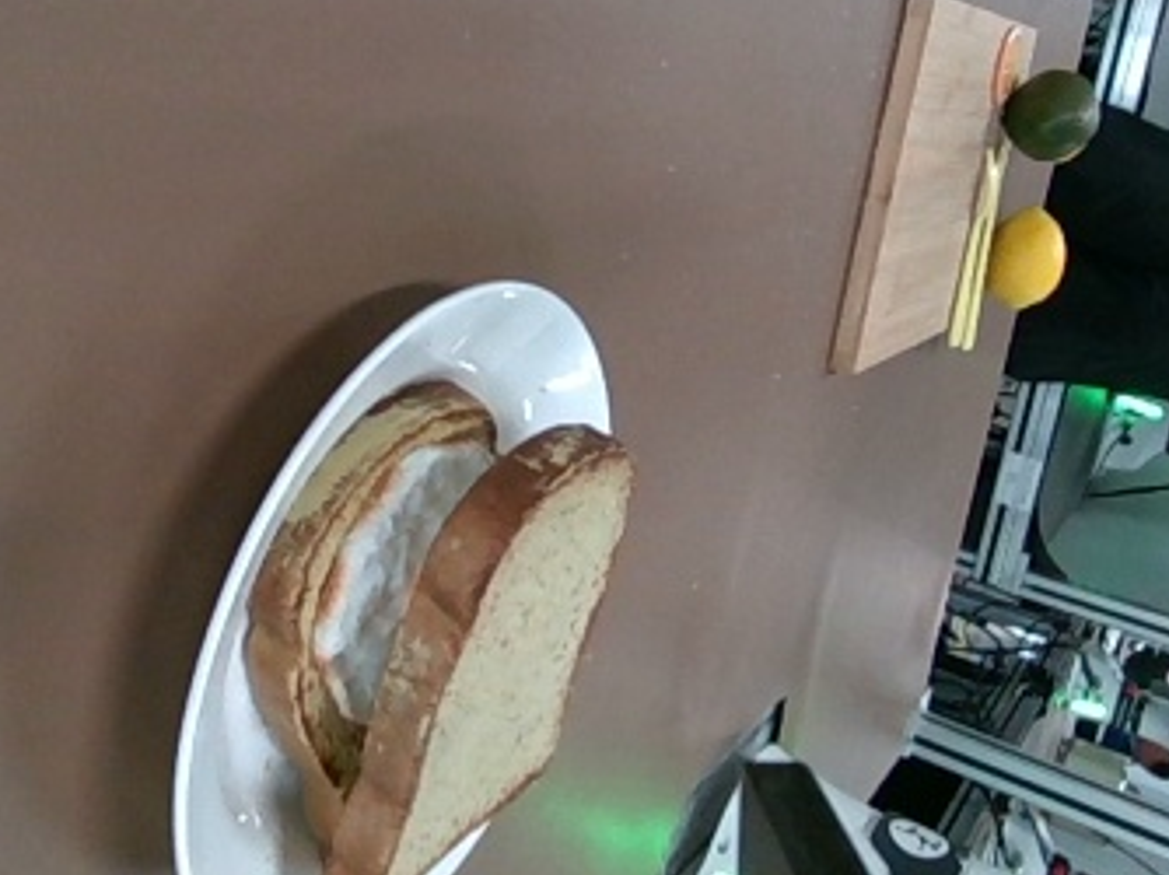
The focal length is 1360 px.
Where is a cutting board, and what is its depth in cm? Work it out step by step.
Location: (925, 166)
Opposite edges: (898, 352), (971, 10)
Apparent size = √((971 − 898)² + (352 − 10)²) = 350 px
Actual size ≈ 23.4 cm
Depth = focal length × actual size / apparent size = 1360 × 23.4 / 350 = 90.9 cm
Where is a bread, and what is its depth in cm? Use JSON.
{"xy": [467, 726], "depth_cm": 38.4}
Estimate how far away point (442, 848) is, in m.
0.408
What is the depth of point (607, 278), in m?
0.539
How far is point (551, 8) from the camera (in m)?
0.455
